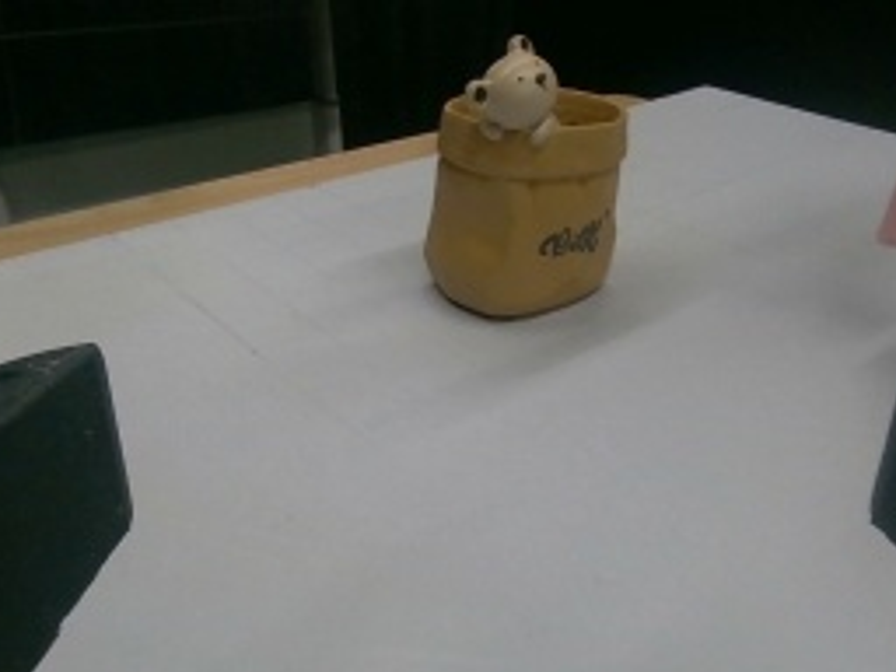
the cup how wide
I need it in metres. Leave out the unit. -> 0.076
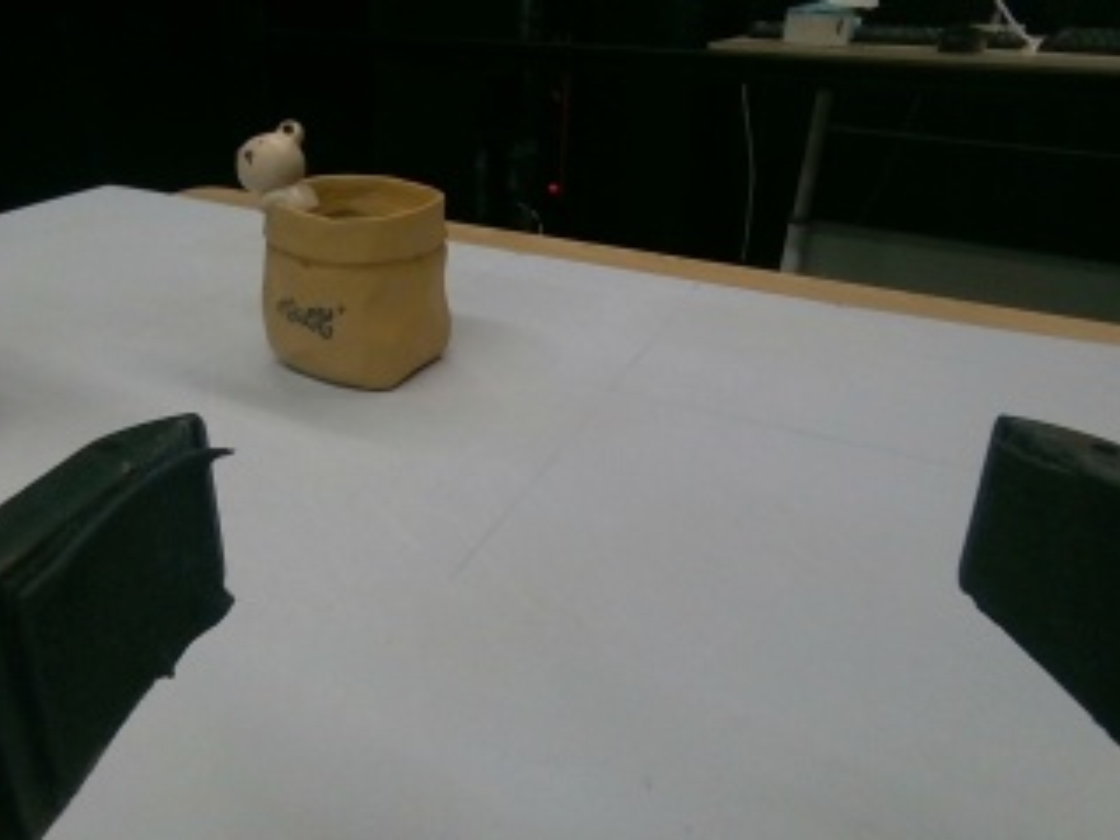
the small tan pouch how wide
I need it in metres. Leave out the unit. -> 0.077
